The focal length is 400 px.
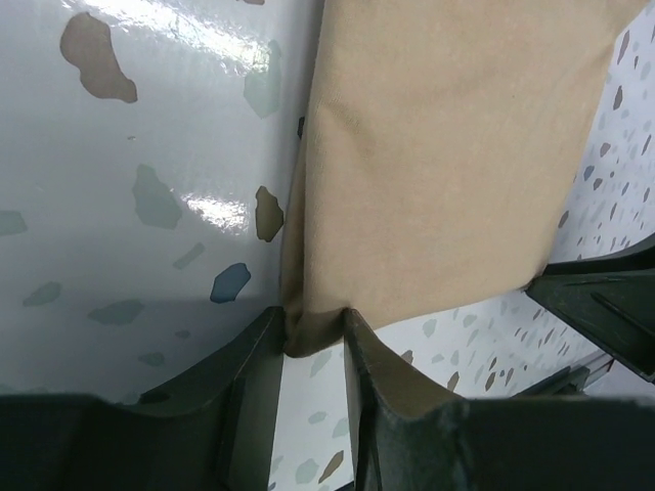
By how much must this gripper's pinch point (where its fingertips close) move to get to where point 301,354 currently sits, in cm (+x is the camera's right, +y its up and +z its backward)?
(-0.5, -1.7, -0.7)

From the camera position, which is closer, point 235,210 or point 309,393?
point 235,210

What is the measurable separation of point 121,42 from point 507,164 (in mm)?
169

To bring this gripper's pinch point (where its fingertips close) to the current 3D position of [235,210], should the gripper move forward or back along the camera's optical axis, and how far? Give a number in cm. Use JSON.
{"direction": "back", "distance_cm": 2.3}

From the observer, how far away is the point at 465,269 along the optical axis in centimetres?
20.0

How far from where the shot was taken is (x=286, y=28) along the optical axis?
11.4 centimetres

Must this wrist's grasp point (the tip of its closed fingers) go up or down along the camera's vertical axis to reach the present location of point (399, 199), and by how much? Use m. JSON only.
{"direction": "up", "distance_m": 0.043}

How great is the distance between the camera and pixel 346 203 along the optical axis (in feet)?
0.453

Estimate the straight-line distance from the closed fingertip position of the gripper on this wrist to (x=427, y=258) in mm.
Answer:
61

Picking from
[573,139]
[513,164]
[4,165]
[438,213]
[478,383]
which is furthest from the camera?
[478,383]

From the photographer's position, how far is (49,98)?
0.282 ft

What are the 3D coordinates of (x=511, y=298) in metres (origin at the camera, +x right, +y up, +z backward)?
(0.134, -0.037, -0.300)

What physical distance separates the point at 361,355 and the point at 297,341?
0.059 metres

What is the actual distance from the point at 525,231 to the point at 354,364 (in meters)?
0.178

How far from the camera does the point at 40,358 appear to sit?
10.3 centimetres

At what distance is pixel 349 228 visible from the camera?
14.3 centimetres

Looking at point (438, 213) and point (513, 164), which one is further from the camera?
point (513, 164)

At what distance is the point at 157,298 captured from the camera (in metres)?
0.118

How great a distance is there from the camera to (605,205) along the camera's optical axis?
0.371 m

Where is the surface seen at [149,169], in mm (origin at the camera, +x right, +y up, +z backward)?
(-48, 21, -104)

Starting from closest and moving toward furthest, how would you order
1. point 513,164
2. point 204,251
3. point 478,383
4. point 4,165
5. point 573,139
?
1. point 4,165
2. point 204,251
3. point 513,164
4. point 573,139
5. point 478,383

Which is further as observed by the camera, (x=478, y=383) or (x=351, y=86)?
(x=478, y=383)

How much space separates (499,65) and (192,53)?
0.415 feet

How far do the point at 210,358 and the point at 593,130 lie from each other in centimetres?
31.4

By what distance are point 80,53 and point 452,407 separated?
4.00 inches

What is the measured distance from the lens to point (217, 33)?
0.338ft

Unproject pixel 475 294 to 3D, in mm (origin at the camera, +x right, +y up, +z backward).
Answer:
(77, -25, -218)
